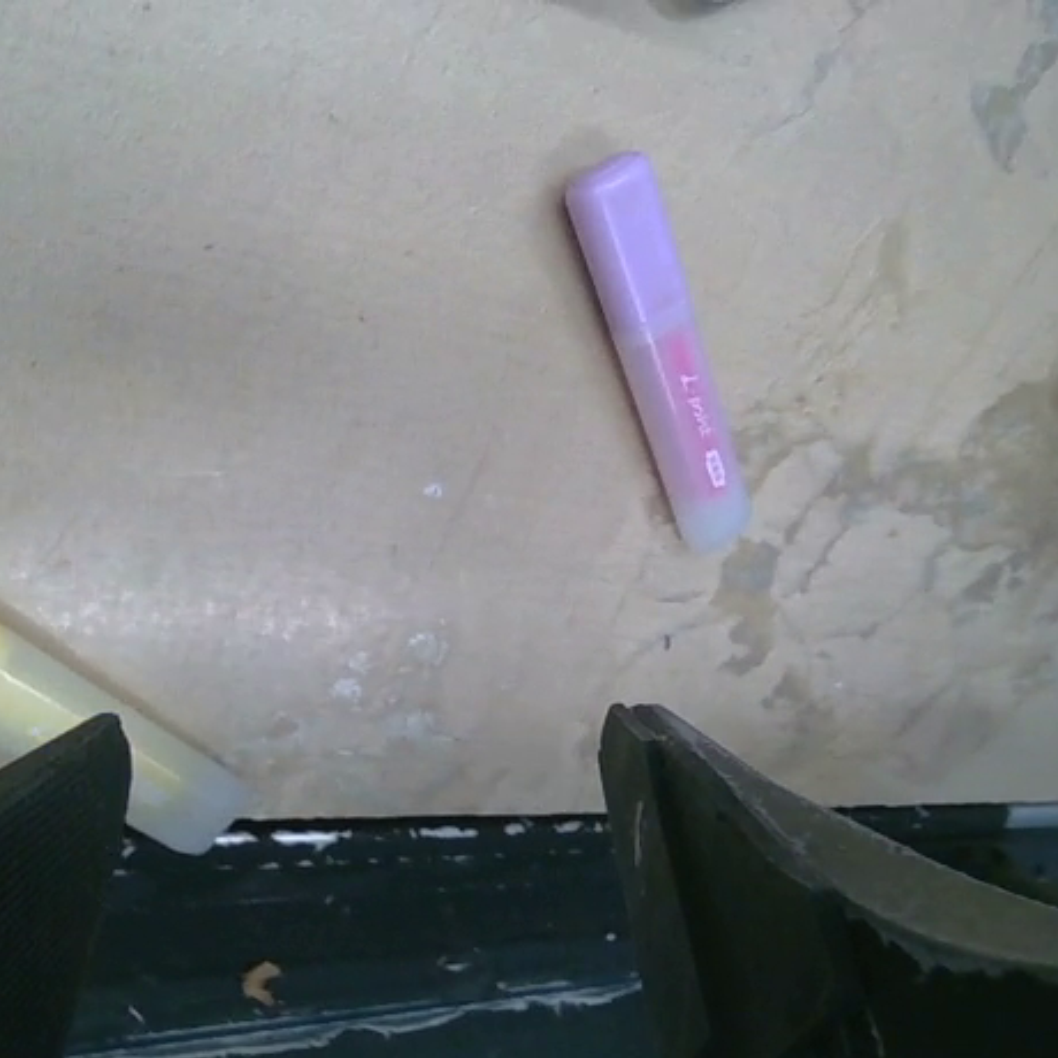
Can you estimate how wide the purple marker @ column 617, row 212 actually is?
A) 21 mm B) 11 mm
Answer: A) 21 mm
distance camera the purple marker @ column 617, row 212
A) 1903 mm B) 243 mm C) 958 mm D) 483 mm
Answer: B) 243 mm
